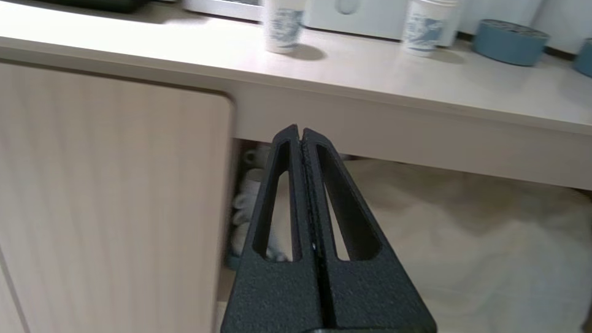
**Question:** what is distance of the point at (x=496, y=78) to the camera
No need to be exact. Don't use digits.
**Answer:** Twenty-six inches

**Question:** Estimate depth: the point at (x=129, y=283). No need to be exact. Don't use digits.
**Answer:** Twenty-nine inches

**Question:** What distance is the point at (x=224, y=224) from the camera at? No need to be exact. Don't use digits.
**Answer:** Twenty-six inches

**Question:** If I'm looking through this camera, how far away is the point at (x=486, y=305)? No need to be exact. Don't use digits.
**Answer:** Thirty-three inches

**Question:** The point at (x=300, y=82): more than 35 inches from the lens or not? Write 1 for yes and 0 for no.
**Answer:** 0

